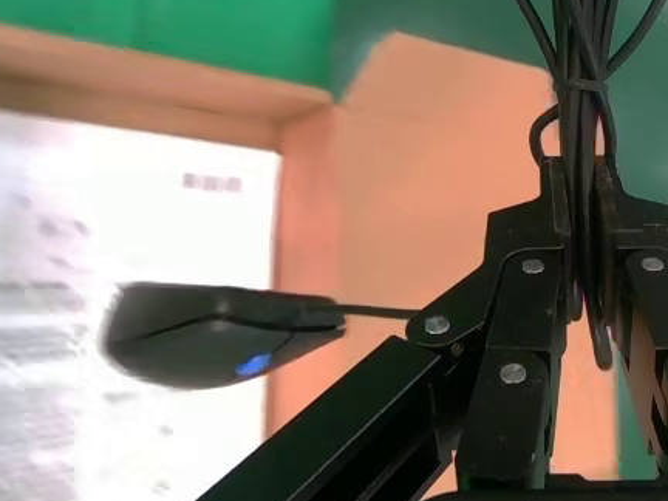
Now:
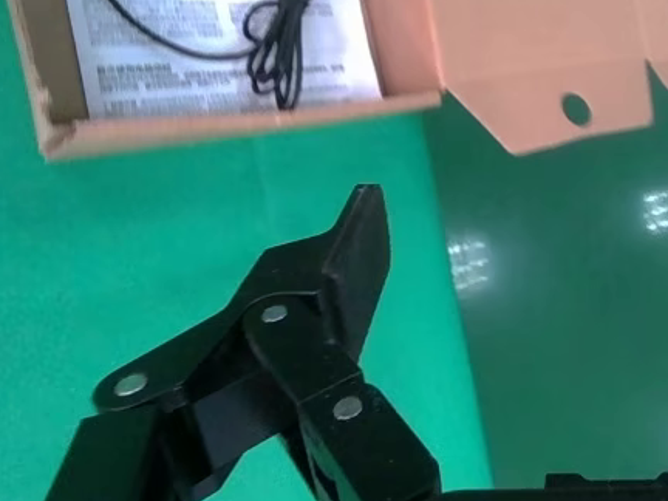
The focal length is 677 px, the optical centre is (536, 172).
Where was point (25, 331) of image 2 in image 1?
out of view
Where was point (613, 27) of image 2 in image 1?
hidden
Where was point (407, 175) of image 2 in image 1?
out of view
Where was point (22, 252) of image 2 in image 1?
out of view
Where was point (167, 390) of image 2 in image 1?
on the gripper
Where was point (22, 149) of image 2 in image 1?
out of view
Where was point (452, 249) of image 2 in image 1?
out of view
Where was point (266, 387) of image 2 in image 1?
on the gripper
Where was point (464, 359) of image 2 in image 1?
out of view
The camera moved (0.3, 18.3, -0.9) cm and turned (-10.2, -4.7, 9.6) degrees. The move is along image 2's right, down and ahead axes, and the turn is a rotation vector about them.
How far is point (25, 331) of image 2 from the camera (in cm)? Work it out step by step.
Same point in image 1: out of view, so can't triangulate
Depth ≈ 27.1 cm
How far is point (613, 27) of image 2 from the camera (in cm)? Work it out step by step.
Same point in image 1: hidden, so can't triangulate
Depth ≈ 42.6 cm
